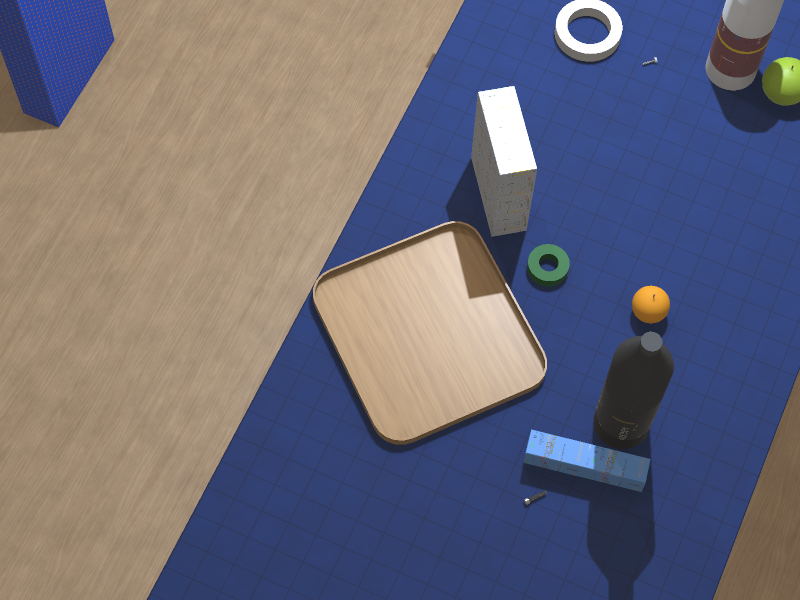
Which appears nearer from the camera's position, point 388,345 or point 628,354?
point 628,354

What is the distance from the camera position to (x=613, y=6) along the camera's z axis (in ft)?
9.502

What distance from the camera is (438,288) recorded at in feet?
8.694

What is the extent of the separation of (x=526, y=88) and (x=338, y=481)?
779mm

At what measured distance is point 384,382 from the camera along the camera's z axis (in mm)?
2578

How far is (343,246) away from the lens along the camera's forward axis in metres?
2.684

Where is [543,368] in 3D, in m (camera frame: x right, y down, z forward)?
(0.227, 0.108, 2.592)

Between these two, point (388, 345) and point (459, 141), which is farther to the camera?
point (459, 141)

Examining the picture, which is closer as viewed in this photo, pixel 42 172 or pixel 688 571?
pixel 688 571

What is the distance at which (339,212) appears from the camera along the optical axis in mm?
3555

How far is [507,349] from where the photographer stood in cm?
260.5

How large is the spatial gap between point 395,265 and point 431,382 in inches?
8.41

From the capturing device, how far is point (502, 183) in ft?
8.323

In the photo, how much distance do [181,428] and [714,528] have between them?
49.50 inches

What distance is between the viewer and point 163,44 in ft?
12.259

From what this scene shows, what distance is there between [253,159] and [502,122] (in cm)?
116.3

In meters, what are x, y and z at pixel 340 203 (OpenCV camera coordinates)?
(-0.130, -0.210, 3.565)
